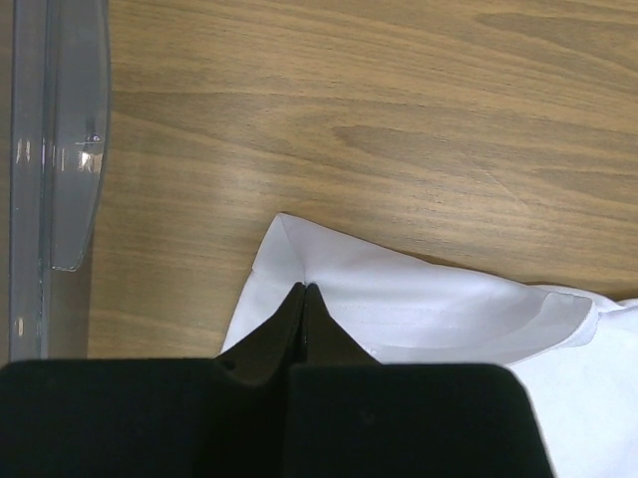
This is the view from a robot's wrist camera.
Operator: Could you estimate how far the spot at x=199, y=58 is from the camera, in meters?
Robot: 0.191 meters.
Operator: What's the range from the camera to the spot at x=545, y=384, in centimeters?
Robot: 24.0 centimeters.
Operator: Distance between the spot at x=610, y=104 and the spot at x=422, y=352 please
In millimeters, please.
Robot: 173 millimeters.
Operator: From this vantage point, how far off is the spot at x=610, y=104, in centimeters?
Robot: 21.1 centimeters.
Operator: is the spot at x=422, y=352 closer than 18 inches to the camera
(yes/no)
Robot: Yes.
